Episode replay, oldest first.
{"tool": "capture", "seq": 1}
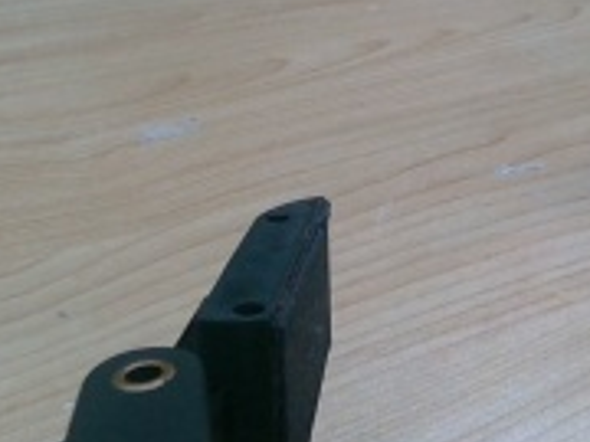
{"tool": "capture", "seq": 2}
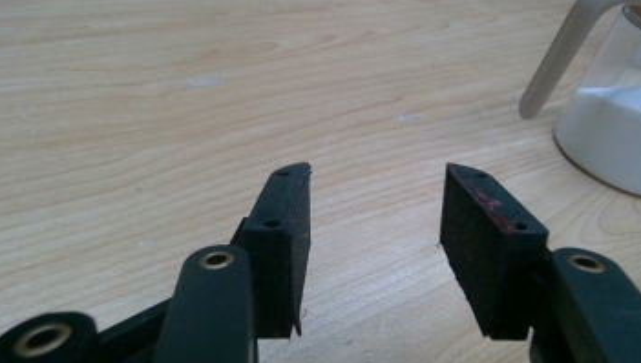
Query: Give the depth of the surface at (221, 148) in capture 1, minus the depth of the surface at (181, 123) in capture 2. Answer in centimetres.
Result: 4.2
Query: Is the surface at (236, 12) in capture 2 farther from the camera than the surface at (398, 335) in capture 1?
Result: Yes.
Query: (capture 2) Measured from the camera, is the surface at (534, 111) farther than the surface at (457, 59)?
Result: No.
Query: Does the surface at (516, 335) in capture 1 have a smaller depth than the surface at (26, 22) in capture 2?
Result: Yes.
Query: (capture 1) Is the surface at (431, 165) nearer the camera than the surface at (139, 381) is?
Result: No.
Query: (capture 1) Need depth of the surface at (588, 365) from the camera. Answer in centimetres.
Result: 16.9
